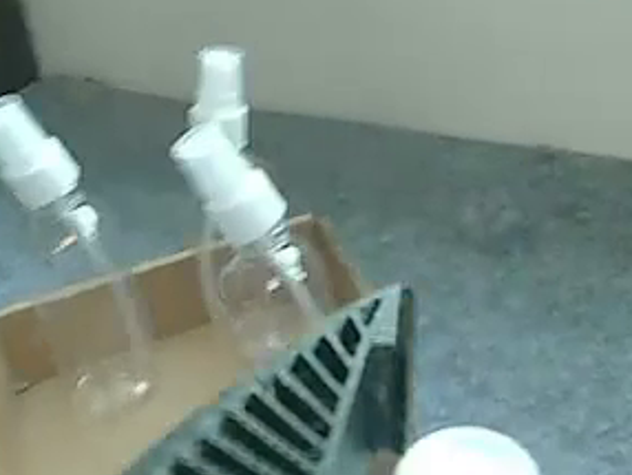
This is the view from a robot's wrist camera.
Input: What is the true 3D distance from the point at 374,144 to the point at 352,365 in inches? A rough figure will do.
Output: 21 in
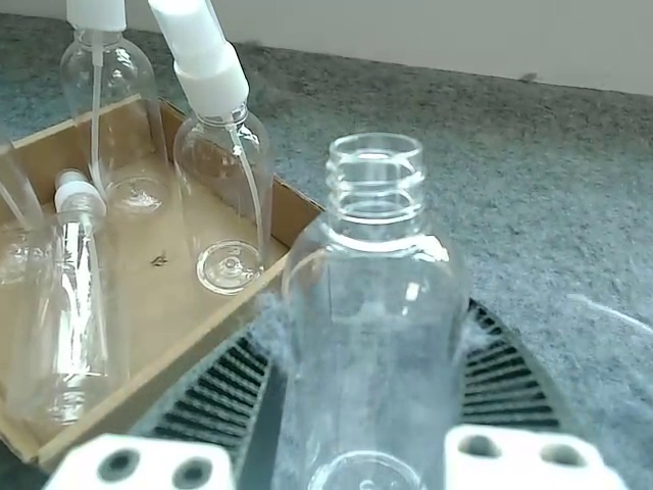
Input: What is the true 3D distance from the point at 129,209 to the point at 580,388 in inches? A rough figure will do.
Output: 10 in
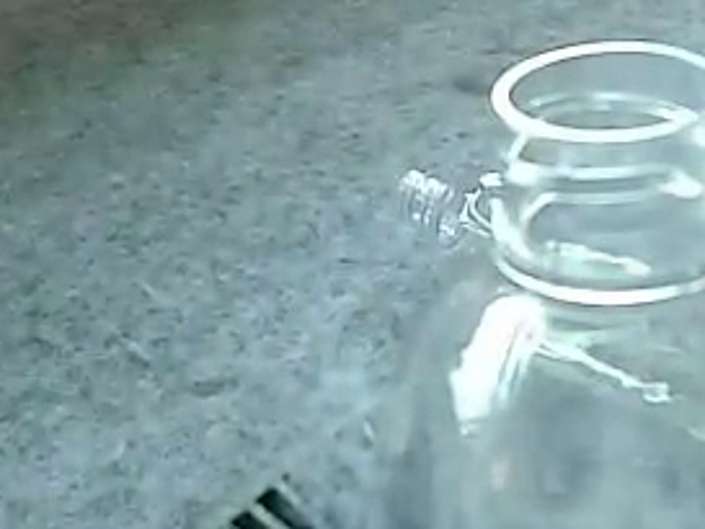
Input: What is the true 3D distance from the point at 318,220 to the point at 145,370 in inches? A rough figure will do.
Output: 3 in
